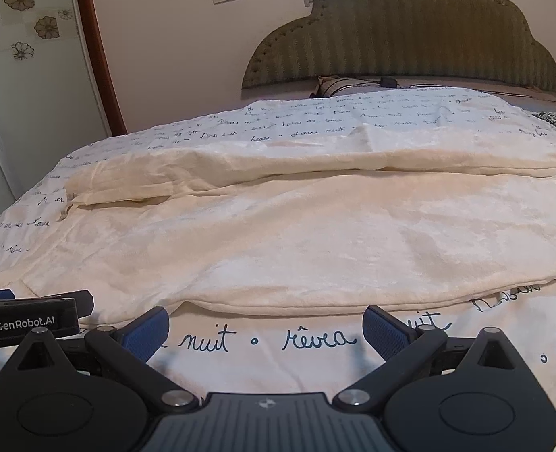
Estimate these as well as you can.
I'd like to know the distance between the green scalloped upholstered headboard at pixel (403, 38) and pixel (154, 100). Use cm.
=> about 135.6 centimetres
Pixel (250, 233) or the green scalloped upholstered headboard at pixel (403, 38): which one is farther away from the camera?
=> the green scalloped upholstered headboard at pixel (403, 38)
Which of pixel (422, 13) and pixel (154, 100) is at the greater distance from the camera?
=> pixel (154, 100)
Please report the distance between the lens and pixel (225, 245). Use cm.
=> about 26.2 centimetres
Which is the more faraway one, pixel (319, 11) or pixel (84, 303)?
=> pixel (319, 11)
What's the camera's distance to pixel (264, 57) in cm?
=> about 131.0 centimetres
